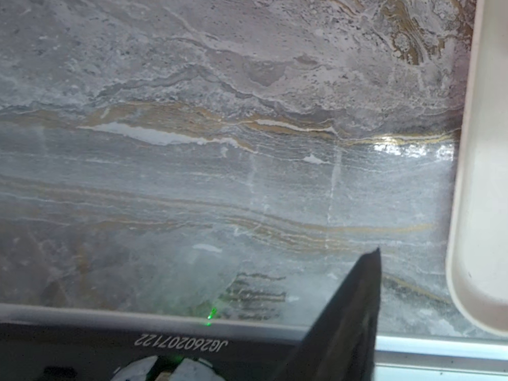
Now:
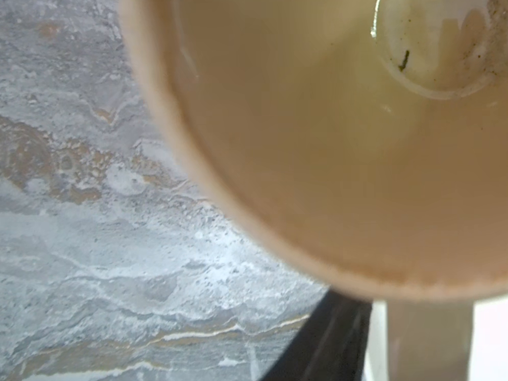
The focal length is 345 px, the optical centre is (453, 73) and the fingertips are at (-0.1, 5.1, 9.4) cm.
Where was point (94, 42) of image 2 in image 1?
out of view
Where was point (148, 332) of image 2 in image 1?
[243, 112]
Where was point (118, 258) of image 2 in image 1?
[231, 32]
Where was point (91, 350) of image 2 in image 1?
[181, 113]
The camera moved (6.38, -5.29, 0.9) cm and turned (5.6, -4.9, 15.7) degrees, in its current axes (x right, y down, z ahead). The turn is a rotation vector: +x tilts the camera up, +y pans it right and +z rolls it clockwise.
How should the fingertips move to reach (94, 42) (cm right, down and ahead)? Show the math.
Same point in image 1: out of view, so can't triangulate
Depth ≈ 14.3 cm
Right of the camera = (x − centre x) × depth ÷ focal length = (94 − 453) × 14.3 ÷ 345 = -14.9 cm
Down from the camera = (y − centre y) × depth ÷ focal length = (42 − 73) × 14.3 ÷ 345 = -1.3 cm
Offset = (right, down, depth) − fingertips = (-14.9, -1.3, 14.3) − (-0.1, 5.1, 9.4) = (-14.8, -6.4, 4.9) cm
Between the fingers? no
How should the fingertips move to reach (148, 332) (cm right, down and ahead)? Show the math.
Same point in image 1: (243, 112)
Lens distortion: small
Corrected for the turn = (243, 112) rotated by (-5.6, 4.9, -15.7) degrees = (299, 194)
Disparity in x = 299 − 148 = 151 px
Pixels from centre = 299 − 453 = -154 px
Depth = (focal length × move right − pixels from centre × move ahead) ÷ disparity = (345 × 6.38 − (-154) × 0.9) ÷ 151 = (2201.1 − (-138.6)) ÷ 151 = 2339.7 ÷ 151 = 15.5 cm
Right of the camera ≈ -13.8 cm
Down from the camera ≈ 11.0 cm
Offset = (right, down, depth) − fingertips = (-13.8, 11.0, 15.5) − (-0.1, 5.1, 9.4) = (-13.7, 5.9, 6.1) cm
Between the fingers? no
